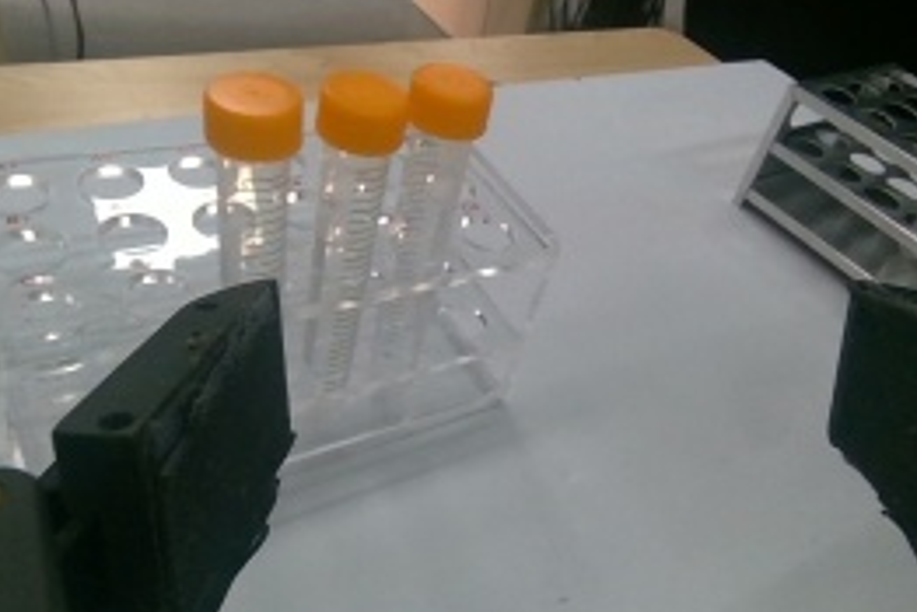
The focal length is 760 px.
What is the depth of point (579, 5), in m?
1.83
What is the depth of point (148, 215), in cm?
20.3
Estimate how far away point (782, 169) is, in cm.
40.9
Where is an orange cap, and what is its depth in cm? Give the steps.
Location: (253, 99)
Edges: (204, 117), (299, 117)
Apparent size = 299 - 204 = 95 px
Physical size ≈ 1.9 cm
Depth = focal length · physical size / apparent size = 760 · 1.9 / 95 = 15.2 cm
